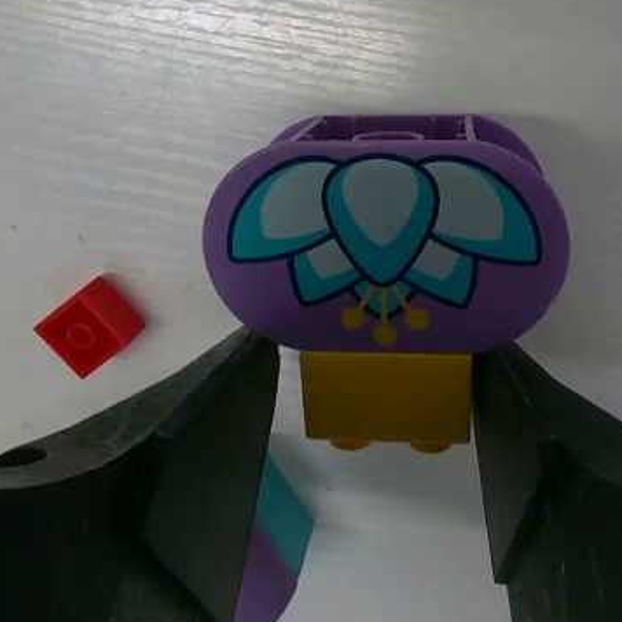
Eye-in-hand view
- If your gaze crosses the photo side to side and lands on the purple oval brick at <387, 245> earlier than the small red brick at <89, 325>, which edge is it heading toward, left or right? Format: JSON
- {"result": "left"}
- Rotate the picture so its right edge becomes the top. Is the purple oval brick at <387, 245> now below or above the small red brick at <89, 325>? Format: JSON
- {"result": "above"}
